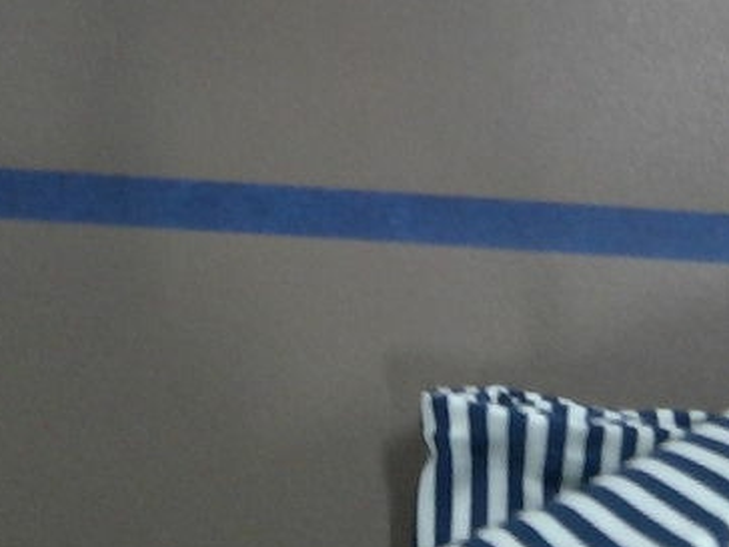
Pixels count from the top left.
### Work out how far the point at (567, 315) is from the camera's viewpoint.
0.175 m

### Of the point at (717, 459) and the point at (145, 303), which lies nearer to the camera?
The point at (717, 459)

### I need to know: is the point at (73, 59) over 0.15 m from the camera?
Yep

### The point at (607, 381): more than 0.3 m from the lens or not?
Nope

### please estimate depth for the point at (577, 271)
0.177 m

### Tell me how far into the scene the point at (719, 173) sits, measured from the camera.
0.180 m

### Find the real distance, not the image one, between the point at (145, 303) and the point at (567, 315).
0.080 m

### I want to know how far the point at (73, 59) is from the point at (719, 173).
0.131 m

